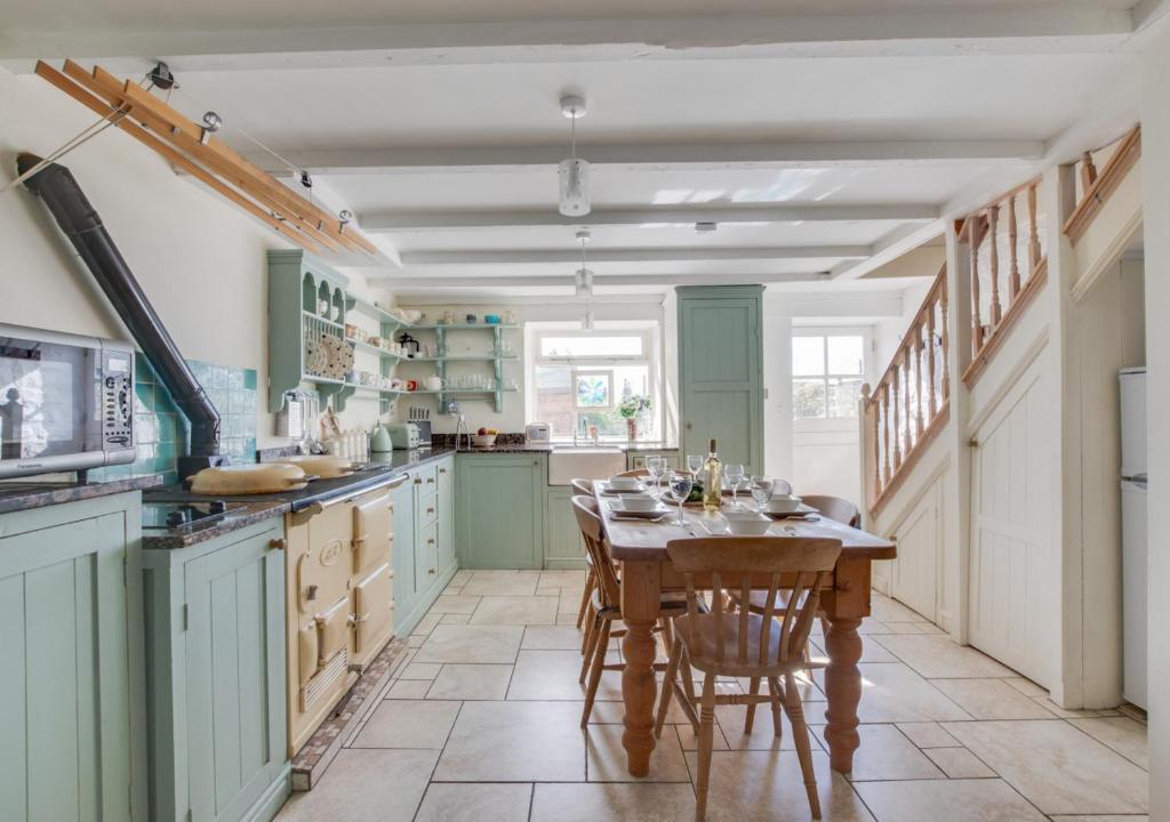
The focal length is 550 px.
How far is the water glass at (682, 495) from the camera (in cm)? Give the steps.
Edge pixels: (681, 474), (678, 524)
True size ~ 24.6 cm
Size in pixels = sqrt((681 - 678)**2 + (524 - 474)**2) = 50 px
Depth = focal length * true size / size in pixels = 550 * 24.6 / 50 = 270.6 cm
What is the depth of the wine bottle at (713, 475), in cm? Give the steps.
Edge pixels: (712, 438), (712, 511)
True size ~ 34.0 cm
Size in pixels = 511 - 438 = 73 px
Depth = focal length * true size / size in pixels = 550 * 34.0 / 73 = 256.2 cm
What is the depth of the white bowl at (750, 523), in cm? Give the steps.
Edge pixels: (725, 521), (771, 521)
True size ~ 16.7 cm
Size in pixels = 771 - 725 = 46 px
Depth = focal length * true size / size in pixels = 550 * 16.7 / 46 = 199.7 cm
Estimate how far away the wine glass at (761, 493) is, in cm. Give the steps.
Edge pixels: (760, 478), (760, 512)
True size ~ 14.7 cm
Size in pixels = 512 - 478 = 34 px
Depth = focal length * true size / size in pixels = 550 * 14.7 / 34 = 237.8 cm
